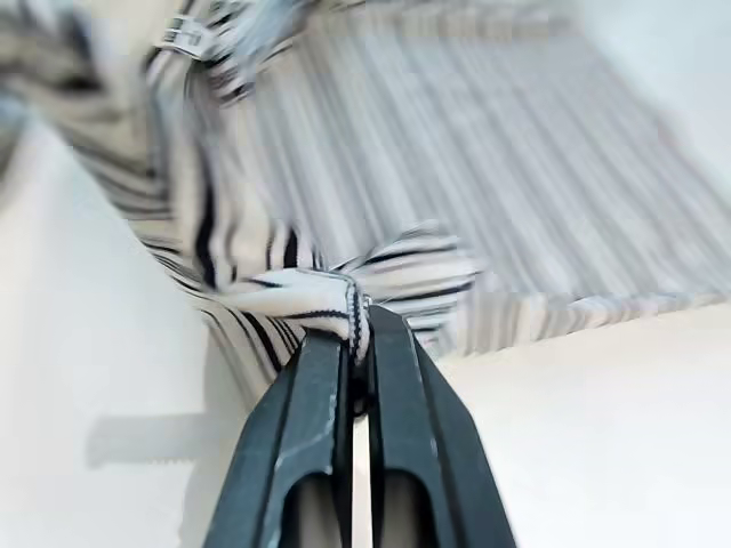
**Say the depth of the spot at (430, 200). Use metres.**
0.203

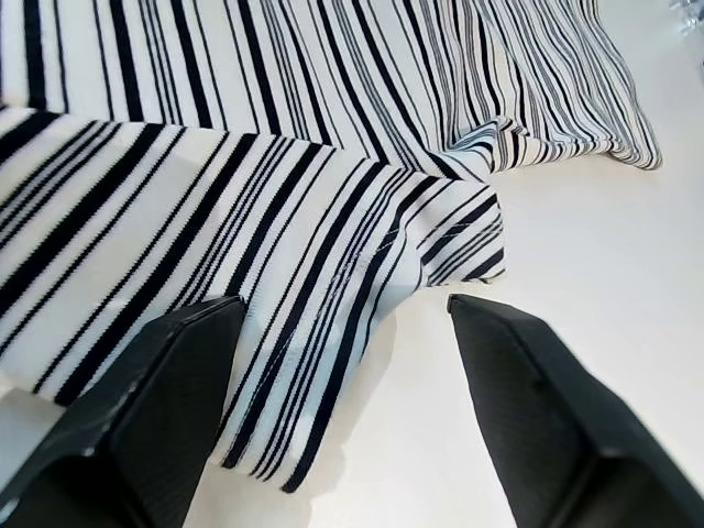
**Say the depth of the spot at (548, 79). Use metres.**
0.230

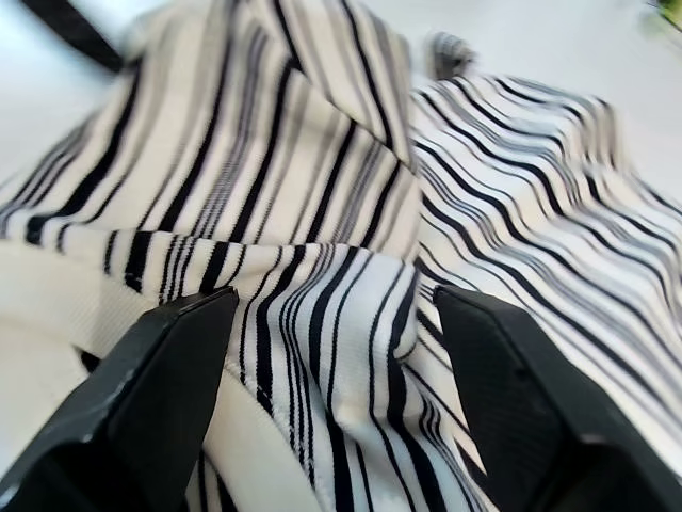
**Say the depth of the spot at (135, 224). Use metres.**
0.102

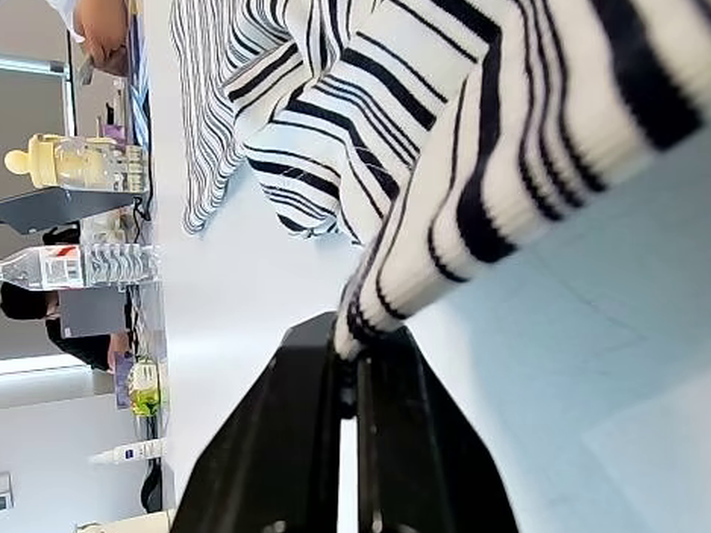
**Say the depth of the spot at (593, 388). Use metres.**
0.094

